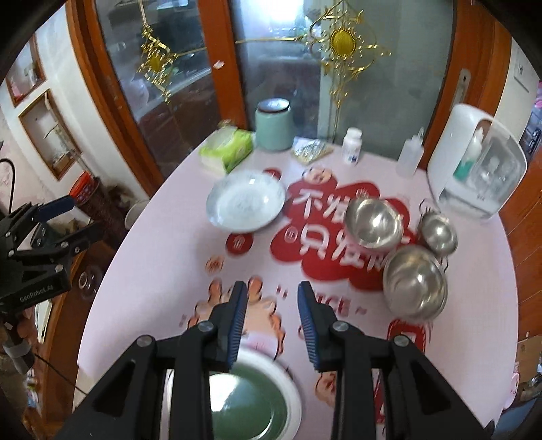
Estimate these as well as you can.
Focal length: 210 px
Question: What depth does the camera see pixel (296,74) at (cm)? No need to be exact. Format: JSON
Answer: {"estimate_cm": 46}

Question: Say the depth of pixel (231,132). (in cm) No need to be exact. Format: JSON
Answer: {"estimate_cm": 53}

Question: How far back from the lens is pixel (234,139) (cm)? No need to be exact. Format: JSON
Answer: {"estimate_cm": 53}

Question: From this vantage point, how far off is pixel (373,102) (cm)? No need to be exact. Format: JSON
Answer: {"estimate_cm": 46}

